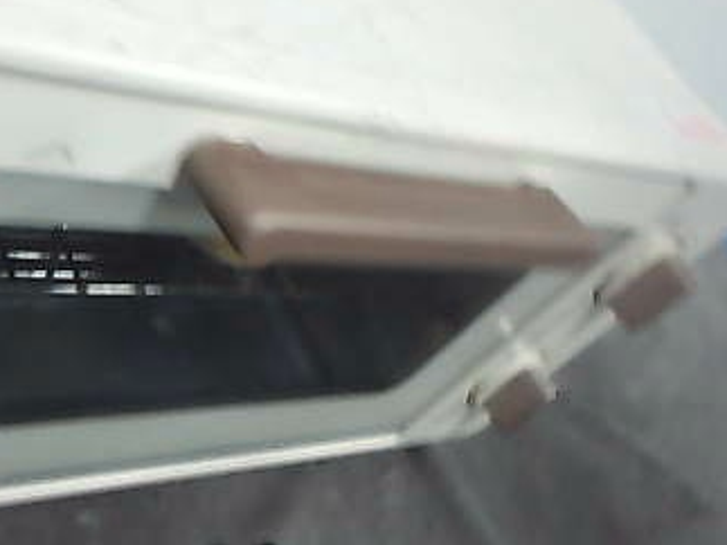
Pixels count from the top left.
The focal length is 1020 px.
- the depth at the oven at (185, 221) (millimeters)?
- That's 232 mm.
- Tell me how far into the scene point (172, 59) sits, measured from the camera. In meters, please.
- I'd say 0.197 m.
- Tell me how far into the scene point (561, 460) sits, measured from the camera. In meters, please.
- I'd estimate 0.601 m.
